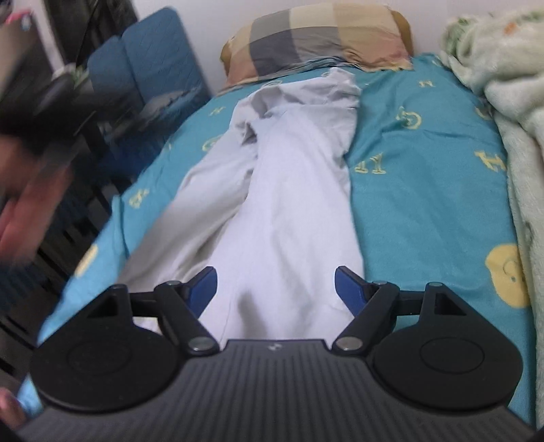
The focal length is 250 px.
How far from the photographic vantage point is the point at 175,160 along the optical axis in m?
0.493

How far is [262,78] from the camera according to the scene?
782 mm

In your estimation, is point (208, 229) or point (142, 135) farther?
point (142, 135)

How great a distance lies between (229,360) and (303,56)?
0.918 meters

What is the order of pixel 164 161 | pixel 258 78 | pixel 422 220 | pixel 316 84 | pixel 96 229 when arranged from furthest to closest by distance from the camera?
pixel 96 229 > pixel 258 78 > pixel 164 161 > pixel 316 84 > pixel 422 220

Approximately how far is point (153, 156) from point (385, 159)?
1009 millimetres

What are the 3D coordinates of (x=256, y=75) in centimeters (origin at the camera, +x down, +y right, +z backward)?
(-47.9, -7.1, -79.9)

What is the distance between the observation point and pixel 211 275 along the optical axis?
13.0cm

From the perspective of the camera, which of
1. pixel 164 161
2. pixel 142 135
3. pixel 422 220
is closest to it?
pixel 422 220

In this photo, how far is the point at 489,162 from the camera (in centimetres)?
25.1

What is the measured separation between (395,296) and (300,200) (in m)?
0.174

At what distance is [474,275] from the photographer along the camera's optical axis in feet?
0.559

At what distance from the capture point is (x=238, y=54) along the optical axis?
2.751 feet

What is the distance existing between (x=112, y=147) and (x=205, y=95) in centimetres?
52.2

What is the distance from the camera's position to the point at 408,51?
786 mm

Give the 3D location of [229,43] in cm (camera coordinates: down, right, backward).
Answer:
(-76.3, -21.4, -94.5)

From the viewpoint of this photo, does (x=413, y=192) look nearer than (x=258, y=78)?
Yes

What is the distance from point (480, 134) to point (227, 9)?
1.166 m

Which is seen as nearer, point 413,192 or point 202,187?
point 413,192

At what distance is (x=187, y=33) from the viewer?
100.5cm

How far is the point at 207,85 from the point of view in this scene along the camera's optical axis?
120.0 centimetres

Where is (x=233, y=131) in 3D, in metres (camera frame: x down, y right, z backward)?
(-0.153, -0.083, -0.460)

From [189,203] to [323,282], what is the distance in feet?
0.632
